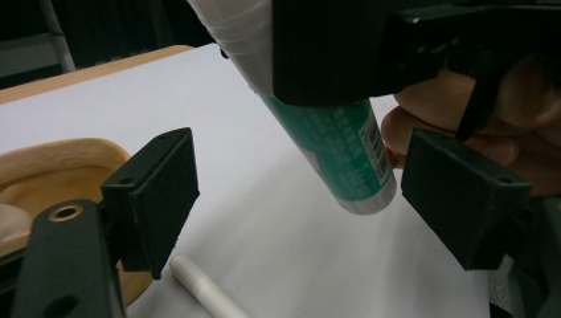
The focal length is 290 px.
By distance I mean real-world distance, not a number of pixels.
pixel (257, 155)–pixel (267, 15) distance	0.245 m.
pixel (54, 252)–pixel (221, 106) distance	0.321 m.
pixel (320, 159)–pixel (43, 69) distance	1.972 m.
depth of pixel (320, 159)	0.082 m.
front-most of pixel (267, 15), pixel (221, 106)	Pixel (267, 15).
estimated depth of pixel (257, 155)	0.289 m.
estimated depth of pixel (57, 51)	1.474 m.
